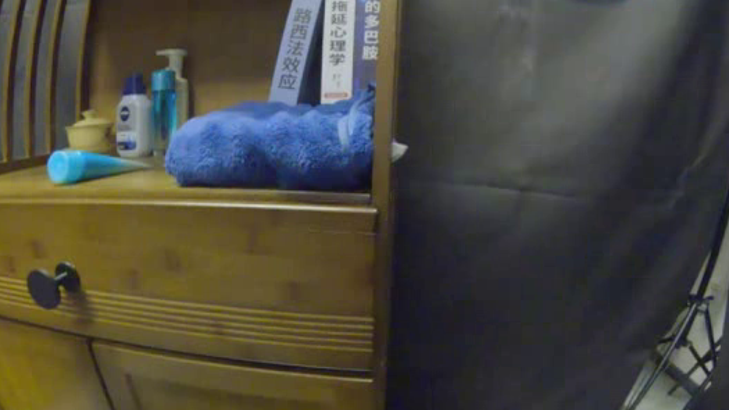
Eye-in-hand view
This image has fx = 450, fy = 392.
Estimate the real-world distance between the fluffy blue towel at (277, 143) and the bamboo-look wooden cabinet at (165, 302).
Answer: 17.3 centimetres
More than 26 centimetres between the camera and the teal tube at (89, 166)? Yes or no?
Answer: Yes
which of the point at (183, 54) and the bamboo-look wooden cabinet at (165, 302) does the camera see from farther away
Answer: The point at (183, 54)
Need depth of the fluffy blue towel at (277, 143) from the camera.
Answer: 31.3 centimetres
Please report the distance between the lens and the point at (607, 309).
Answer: 77.9 centimetres
